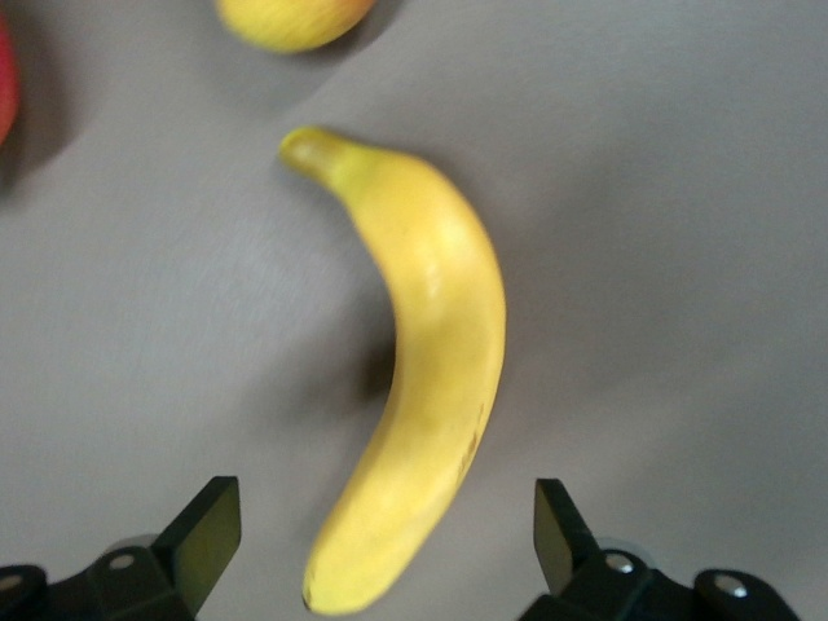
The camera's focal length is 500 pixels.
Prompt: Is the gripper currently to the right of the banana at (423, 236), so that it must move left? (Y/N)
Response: N

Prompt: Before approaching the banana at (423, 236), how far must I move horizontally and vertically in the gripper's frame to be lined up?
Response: 1.2 cm right, then 8.8 cm up

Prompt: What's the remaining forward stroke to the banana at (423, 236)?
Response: ~0.9 cm

